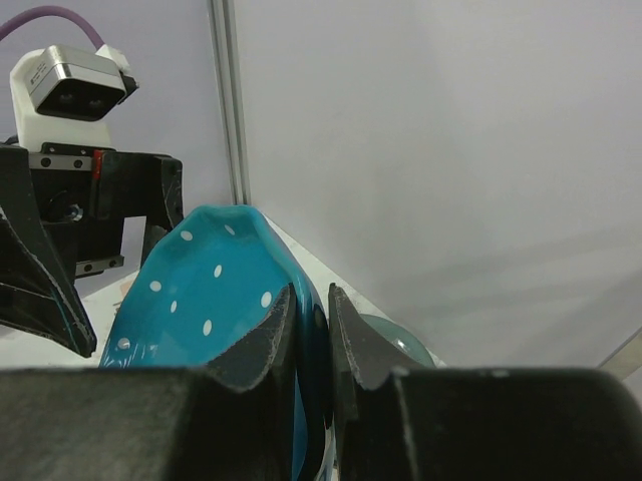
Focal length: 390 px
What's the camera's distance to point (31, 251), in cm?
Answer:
21.3
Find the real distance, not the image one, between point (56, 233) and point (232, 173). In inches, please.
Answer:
23.0
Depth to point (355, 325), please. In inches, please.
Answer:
4.1
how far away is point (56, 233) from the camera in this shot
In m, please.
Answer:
0.250
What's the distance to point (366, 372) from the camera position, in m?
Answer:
0.072
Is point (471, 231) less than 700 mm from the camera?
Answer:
Yep.
